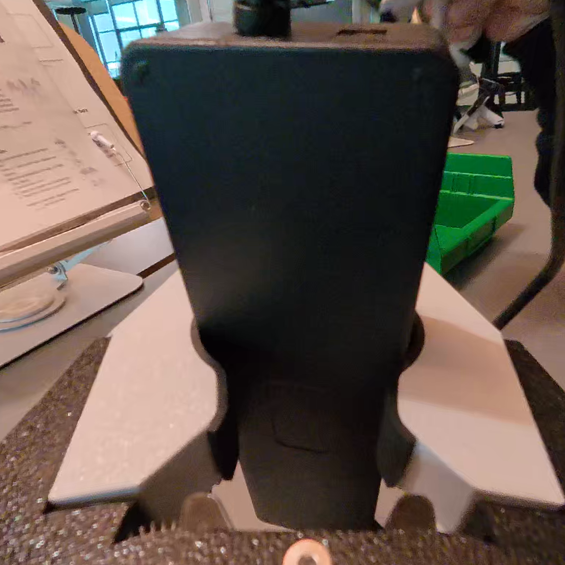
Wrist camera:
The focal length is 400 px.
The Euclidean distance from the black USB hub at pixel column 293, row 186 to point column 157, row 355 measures 0.049 m.
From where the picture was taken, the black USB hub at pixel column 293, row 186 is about 0.064 m away.
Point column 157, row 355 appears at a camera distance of 0.089 m.
